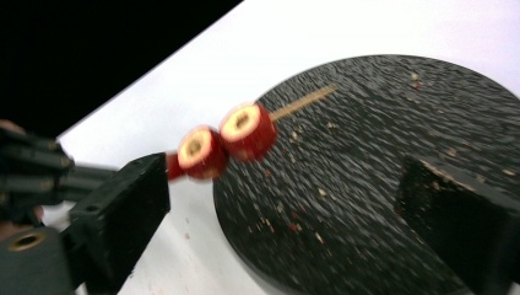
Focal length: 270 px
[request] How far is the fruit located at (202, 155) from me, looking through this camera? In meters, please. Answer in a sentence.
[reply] The camera sees the fruit located at (202, 155) at a depth of 0.144 m.
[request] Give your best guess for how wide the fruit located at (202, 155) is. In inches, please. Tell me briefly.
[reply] The fruit located at (202, 155) is roughly 1.2 in across.
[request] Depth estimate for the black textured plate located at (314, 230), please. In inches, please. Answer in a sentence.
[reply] In camera coordinates, the black textured plate located at (314, 230) has a depth of 6.6 in.
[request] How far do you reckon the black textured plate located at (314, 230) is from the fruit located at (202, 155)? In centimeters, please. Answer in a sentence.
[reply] The estimated distance from the fruit located at (202, 155) to the black textured plate located at (314, 230) is 8.4 cm.
